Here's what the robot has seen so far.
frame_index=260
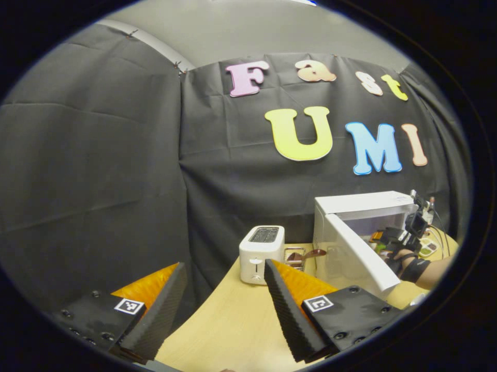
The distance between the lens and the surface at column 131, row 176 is 21.2 inches.
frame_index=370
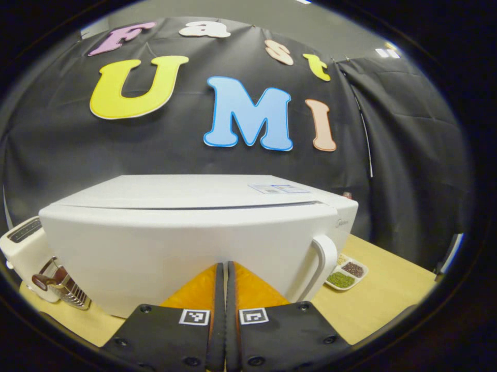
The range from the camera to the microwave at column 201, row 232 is 4.9 inches.
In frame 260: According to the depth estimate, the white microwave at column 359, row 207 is 18.0 inches from the camera.
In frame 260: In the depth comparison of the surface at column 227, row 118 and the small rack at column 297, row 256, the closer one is the small rack at column 297, row 256.
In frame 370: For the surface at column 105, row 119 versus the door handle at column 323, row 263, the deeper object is the surface at column 105, row 119.
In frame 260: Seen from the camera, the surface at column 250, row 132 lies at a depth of 33.2 inches.
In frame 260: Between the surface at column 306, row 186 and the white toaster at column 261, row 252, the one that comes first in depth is the white toaster at column 261, row 252.
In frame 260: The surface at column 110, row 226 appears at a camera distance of 16.5 inches.
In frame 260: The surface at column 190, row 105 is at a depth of 35.0 inches.
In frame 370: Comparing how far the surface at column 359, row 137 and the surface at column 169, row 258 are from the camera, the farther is the surface at column 359, row 137.
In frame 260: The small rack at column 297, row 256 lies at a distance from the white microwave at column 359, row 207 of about 11.1 inches.
